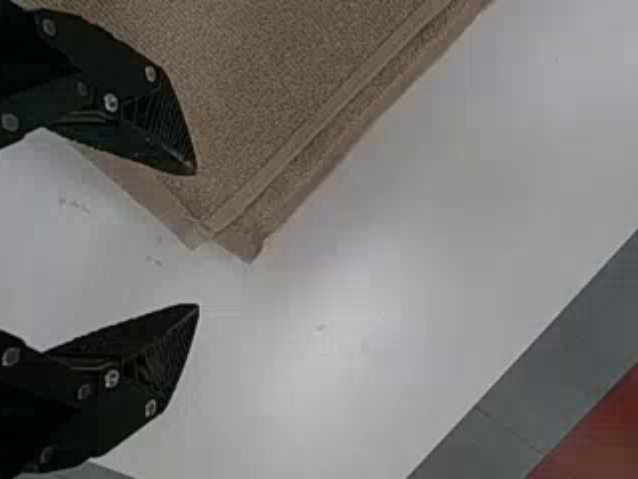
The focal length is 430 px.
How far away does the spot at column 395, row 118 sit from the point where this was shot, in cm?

25.2 centimetres.

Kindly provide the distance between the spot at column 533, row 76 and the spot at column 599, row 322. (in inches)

Straight line: 61.7 inches.

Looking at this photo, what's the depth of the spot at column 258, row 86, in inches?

The camera is 8.6 inches from the spot at column 258, row 86.

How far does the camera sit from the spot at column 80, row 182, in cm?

About 22.9 centimetres.

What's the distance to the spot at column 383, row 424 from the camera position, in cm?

Roughly 33.1 centimetres from the viewpoint.

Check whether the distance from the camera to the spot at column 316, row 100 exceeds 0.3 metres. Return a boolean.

False

